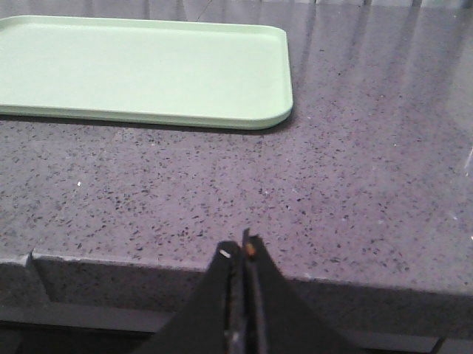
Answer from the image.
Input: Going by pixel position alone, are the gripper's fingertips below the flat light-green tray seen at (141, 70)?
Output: yes
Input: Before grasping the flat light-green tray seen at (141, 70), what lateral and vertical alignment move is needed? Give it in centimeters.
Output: left 9.9, up 3.4
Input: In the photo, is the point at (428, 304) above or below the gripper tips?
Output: below
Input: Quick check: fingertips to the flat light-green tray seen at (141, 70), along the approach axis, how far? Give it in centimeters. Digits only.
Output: 28.1
